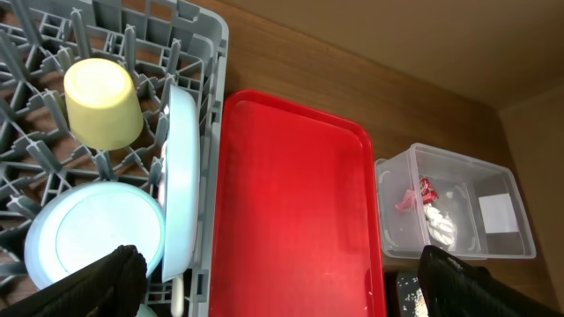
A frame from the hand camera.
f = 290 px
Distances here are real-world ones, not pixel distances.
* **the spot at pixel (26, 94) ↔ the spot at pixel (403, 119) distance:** 0.665 meters
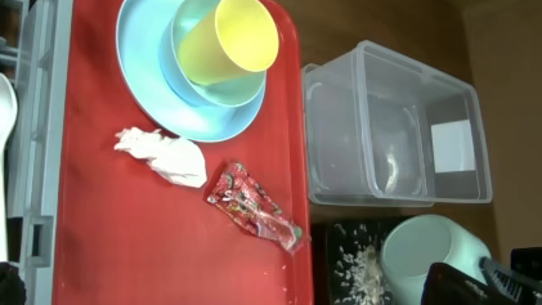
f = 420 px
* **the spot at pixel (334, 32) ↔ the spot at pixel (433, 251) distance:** 0.332 meters
